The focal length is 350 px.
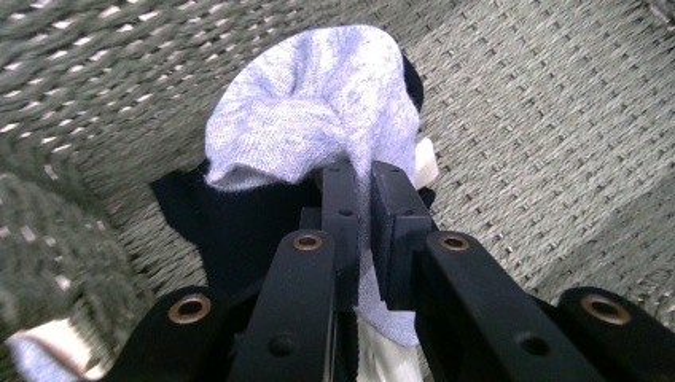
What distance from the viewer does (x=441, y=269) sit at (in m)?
0.067

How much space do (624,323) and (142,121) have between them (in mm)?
223

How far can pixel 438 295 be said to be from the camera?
68 mm

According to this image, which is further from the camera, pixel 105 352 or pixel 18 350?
pixel 105 352

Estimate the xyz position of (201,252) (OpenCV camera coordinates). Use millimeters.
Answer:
(-74, 33, 186)

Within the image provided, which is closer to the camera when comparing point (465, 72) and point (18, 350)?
point (18, 350)

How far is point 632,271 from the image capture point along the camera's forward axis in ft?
0.688

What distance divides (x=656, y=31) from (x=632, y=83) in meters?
0.045

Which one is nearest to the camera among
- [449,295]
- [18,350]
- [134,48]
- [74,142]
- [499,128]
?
[449,295]

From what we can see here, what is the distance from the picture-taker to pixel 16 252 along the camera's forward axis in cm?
11.6

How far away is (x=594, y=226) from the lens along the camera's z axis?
0.213 m

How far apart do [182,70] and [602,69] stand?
0.267 m

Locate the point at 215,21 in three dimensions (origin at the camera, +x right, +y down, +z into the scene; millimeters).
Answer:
(-59, -83, 167)

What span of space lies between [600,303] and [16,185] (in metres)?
0.192

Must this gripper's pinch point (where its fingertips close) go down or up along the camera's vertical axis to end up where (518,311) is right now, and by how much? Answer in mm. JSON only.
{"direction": "down", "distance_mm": 18}

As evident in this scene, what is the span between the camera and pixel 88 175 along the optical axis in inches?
7.73

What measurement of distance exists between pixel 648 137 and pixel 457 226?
145 mm

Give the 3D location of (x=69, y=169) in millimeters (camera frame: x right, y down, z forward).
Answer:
(-143, -12, 183)

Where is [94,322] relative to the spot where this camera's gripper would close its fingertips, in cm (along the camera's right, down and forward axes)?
(-10.1, 4.7, 1.7)

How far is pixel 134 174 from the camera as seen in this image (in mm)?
199

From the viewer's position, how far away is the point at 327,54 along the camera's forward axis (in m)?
0.114

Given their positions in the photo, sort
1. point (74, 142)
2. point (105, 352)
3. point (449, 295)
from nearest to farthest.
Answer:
point (449, 295) → point (105, 352) → point (74, 142)

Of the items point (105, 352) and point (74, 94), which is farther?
point (74, 94)

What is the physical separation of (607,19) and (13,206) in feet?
1.152

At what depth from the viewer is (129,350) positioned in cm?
5.1

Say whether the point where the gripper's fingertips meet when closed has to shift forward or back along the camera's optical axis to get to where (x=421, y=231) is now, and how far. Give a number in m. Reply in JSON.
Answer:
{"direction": "back", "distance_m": 0.029}

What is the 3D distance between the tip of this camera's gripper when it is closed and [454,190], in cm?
11.7
